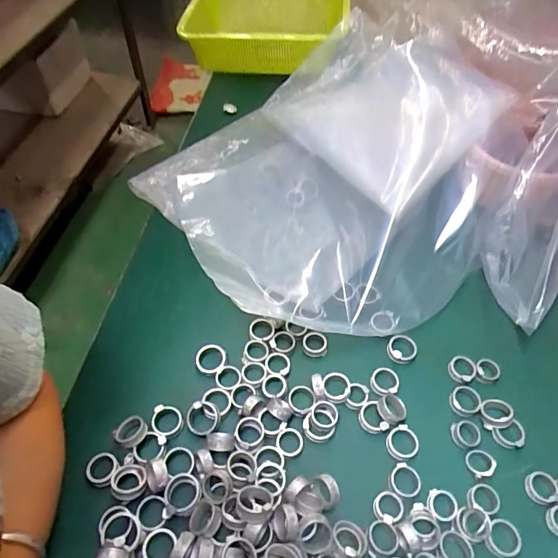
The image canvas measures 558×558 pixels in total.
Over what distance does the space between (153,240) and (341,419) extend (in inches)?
11.47

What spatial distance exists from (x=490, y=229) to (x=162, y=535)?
409 millimetres

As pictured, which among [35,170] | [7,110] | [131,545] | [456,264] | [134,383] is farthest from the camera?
[7,110]

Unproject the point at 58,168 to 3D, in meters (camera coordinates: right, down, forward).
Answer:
(-0.712, -0.355, 1.430)

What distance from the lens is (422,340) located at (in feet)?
1.452

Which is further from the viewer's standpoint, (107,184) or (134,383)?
(107,184)

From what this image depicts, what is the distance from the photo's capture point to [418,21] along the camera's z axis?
0.611m

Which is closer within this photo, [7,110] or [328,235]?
[328,235]

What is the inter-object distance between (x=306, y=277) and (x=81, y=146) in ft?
4.151

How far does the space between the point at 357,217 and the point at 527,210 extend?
18.7cm

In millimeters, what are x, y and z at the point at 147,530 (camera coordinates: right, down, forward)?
(-98, 188, 331)

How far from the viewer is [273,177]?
58.4 centimetres

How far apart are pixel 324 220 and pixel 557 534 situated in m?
0.364

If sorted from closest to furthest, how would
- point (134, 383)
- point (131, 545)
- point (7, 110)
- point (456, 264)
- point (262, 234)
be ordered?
point (131, 545) → point (134, 383) → point (456, 264) → point (262, 234) → point (7, 110)

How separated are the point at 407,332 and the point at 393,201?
0.154 metres

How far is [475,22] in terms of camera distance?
0.538m

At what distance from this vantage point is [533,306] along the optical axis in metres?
0.443

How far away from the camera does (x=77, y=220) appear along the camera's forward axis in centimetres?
162.0

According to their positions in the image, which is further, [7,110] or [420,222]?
[7,110]

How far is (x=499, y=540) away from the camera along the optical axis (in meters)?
0.342

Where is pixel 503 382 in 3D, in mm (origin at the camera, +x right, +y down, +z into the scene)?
(216, 99, 425)

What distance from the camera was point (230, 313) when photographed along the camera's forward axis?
45.9cm

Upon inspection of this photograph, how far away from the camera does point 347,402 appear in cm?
40.5
